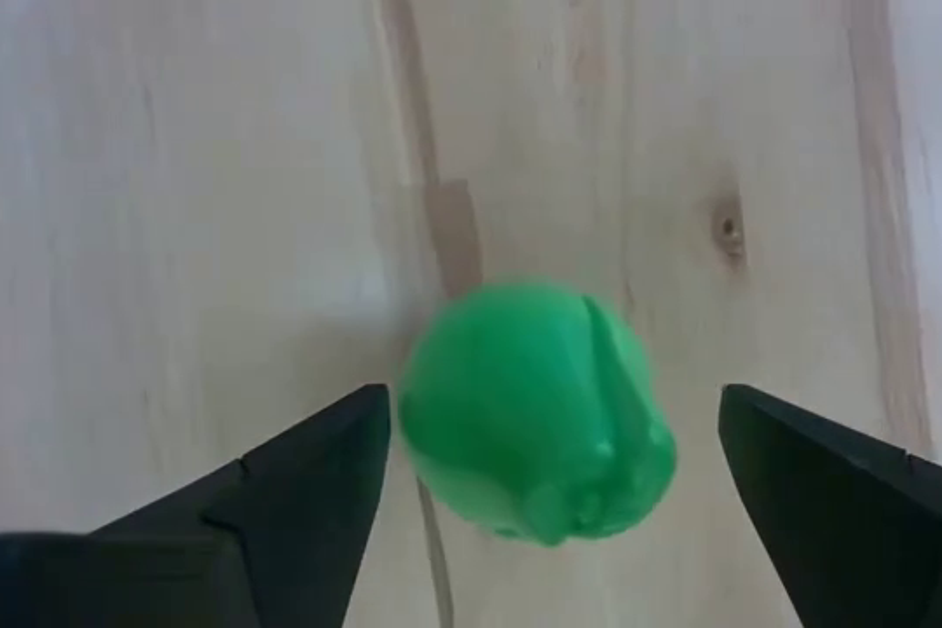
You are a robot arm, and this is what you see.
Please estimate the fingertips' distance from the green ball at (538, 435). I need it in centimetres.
1.7 centimetres.
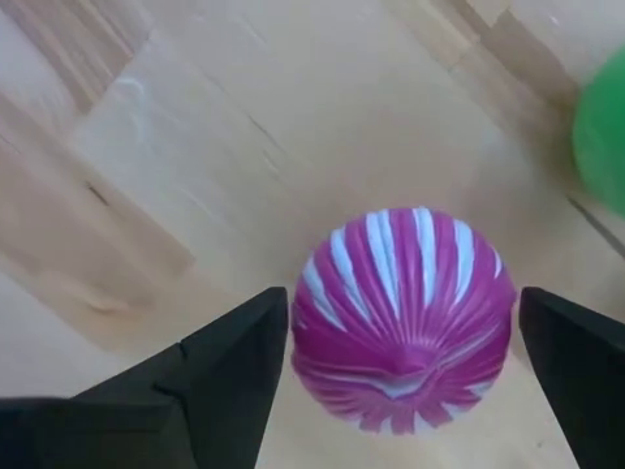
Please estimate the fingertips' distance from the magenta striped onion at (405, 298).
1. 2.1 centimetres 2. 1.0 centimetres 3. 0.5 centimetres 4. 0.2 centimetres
1
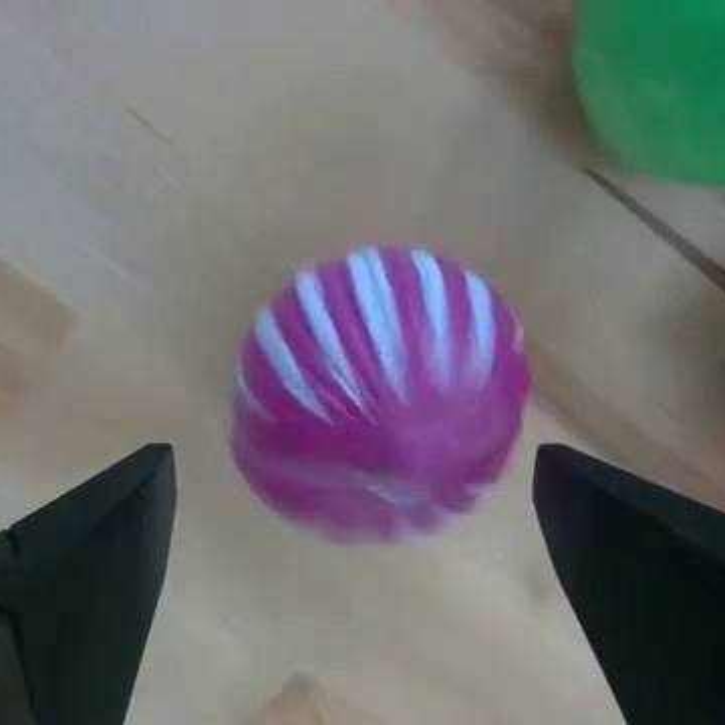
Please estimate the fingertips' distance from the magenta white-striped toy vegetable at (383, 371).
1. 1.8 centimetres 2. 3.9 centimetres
1
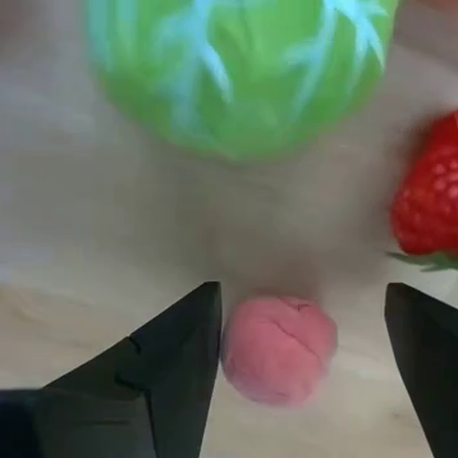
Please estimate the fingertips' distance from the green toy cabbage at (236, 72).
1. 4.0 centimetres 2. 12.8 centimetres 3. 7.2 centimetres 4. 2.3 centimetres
3
